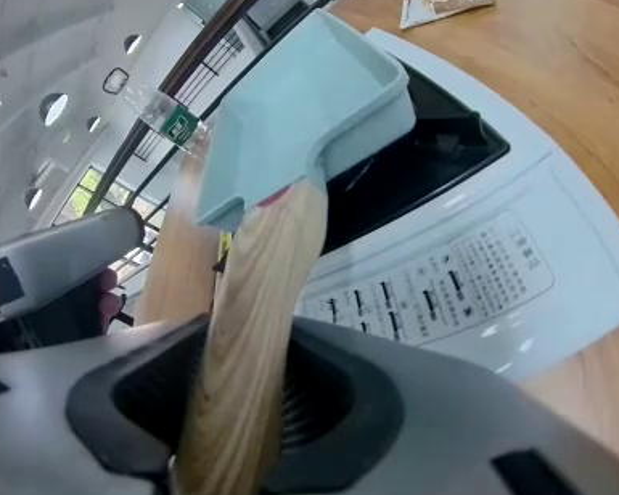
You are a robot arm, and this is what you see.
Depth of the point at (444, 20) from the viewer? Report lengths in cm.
That's 25 cm.
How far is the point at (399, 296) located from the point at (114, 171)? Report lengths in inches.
roughly 58 in
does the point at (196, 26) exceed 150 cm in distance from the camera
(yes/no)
Yes.
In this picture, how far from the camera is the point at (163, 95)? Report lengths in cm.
I'd estimate 42 cm.
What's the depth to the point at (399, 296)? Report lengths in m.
0.12 m from the camera.
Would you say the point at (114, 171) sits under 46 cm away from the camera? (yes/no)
No.
